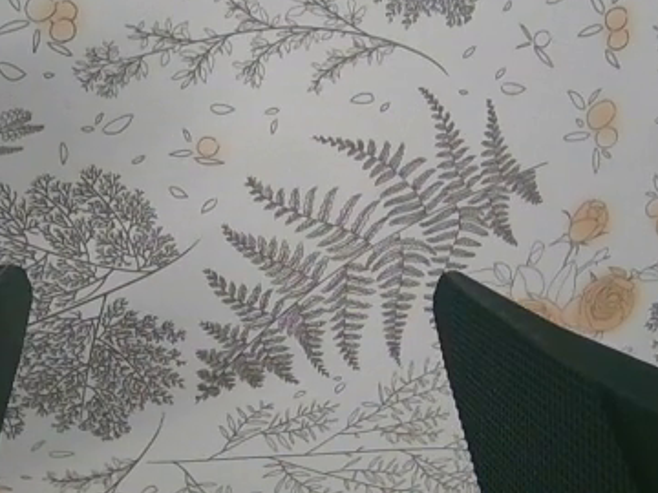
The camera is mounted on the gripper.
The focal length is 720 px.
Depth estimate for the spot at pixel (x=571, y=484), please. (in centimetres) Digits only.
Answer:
9.5
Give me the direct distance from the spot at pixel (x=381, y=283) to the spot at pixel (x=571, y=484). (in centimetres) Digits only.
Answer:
19.2
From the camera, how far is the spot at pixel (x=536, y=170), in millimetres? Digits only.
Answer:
292
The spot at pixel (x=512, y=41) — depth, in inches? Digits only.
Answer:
10.7
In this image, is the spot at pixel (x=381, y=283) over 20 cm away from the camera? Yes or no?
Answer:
yes
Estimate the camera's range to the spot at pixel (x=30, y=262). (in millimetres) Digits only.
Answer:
240
